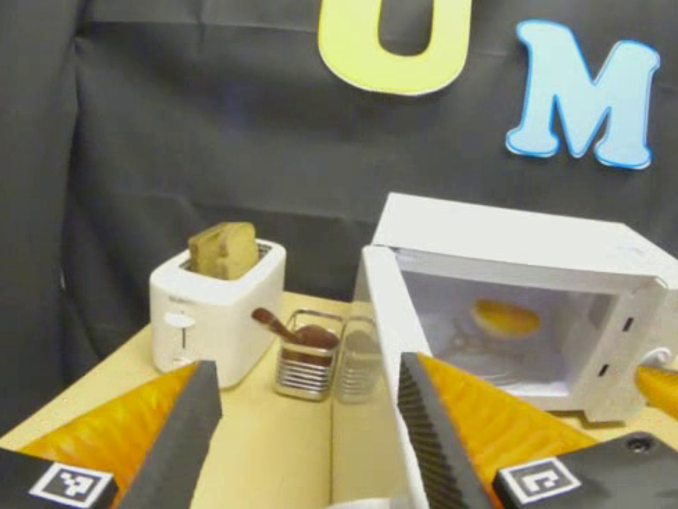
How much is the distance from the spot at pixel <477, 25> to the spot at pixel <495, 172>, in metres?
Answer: Roughly 0.356 m.
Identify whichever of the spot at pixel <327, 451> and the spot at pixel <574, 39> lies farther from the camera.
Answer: The spot at pixel <574, 39>.
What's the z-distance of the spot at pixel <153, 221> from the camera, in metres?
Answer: Roughly 0.884 m.
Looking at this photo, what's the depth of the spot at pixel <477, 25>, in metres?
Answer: Roughly 0.777 m.
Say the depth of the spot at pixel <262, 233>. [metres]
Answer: Roughly 0.898 m.
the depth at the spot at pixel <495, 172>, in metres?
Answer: Roughly 0.872 m.
